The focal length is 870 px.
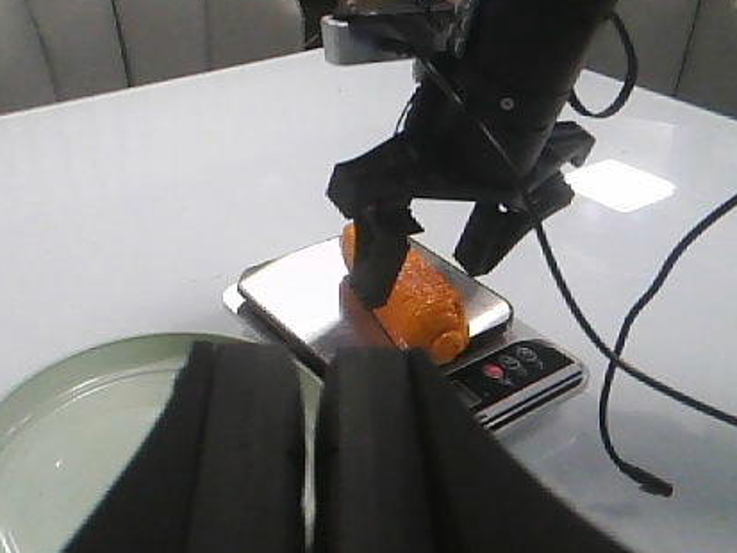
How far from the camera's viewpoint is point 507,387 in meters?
0.516

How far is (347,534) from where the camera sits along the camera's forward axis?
0.084 m

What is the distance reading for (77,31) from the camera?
1.167 meters

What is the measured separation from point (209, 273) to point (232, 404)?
0.554m

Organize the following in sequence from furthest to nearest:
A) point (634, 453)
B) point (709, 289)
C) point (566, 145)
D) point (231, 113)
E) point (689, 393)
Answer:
1. point (231, 113)
2. point (709, 289)
3. point (689, 393)
4. point (634, 453)
5. point (566, 145)

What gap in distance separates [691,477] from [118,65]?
3.255ft

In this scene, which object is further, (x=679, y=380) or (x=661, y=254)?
(x=661, y=254)

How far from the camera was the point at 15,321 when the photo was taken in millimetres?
581

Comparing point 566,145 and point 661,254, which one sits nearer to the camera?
point 566,145

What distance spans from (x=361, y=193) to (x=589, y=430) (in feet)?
0.702

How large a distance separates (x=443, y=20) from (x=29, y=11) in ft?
2.868

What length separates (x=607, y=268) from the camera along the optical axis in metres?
0.676

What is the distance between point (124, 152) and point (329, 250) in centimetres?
30.5

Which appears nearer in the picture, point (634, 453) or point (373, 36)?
point (373, 36)

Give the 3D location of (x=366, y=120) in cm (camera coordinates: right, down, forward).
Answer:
(-0.2, -16.2, 89.9)

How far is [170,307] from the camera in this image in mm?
604

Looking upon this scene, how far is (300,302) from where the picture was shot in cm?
55.0

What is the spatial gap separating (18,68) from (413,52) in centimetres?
82.1

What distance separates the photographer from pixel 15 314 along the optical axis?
23.10 inches

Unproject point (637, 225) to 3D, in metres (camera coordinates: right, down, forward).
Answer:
(0.220, -0.043, 0.735)

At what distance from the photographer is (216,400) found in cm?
9.7

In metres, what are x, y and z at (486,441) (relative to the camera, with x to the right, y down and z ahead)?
(0.012, 0.017, 0.091)

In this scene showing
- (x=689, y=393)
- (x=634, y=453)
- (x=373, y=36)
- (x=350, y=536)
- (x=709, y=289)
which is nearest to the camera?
(x=350, y=536)
